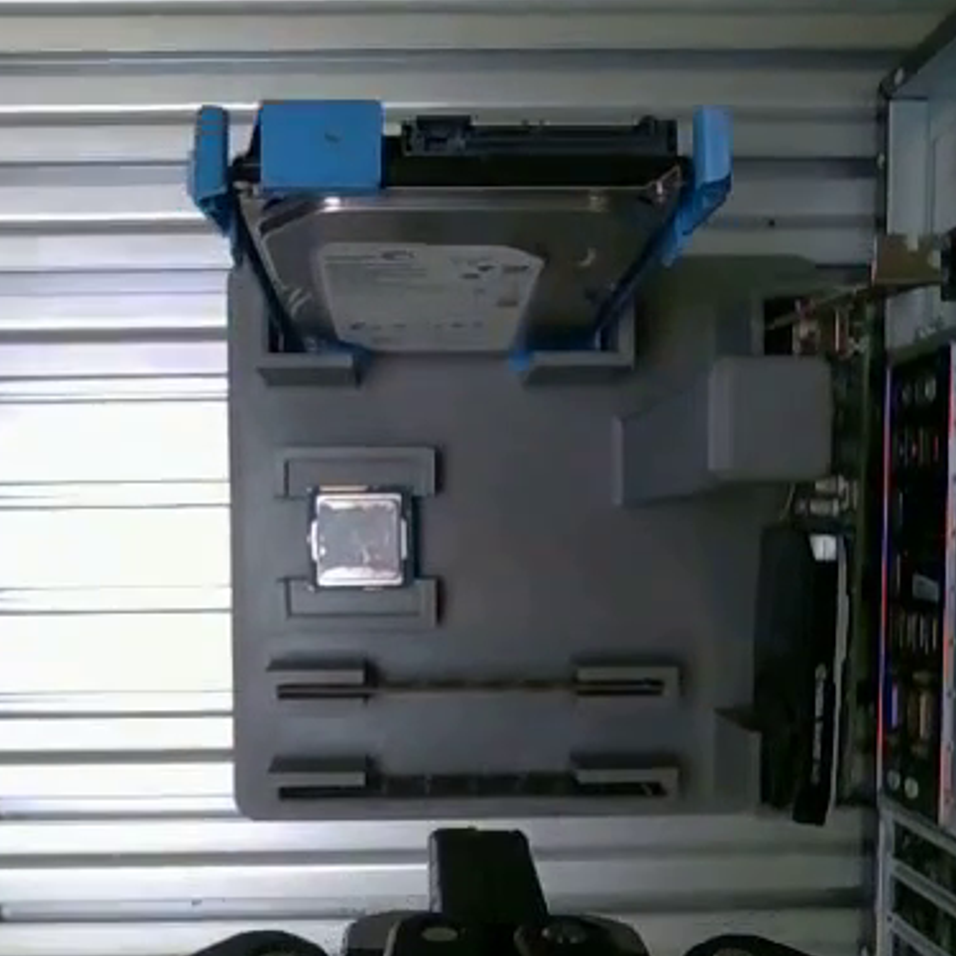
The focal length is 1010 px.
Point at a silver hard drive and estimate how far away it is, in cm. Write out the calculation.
Location: (446, 269)
Endpoints: (217, 223), (689, 234)
Size in pixels = √((689 − 217)² + (234 − 223)²) = 472 px
Real size ≈ 11.2 cm
Distance = focal length × real size ÷ size in pixels = 1010 × 11.2 ÷ 472 = 24.0 cm
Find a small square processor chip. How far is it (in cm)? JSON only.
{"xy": [361, 540], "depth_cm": 35.7}
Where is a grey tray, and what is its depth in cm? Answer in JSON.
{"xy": [484, 474], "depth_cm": 36.7}
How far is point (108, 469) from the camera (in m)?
0.374
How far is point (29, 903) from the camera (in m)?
0.382
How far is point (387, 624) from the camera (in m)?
0.361
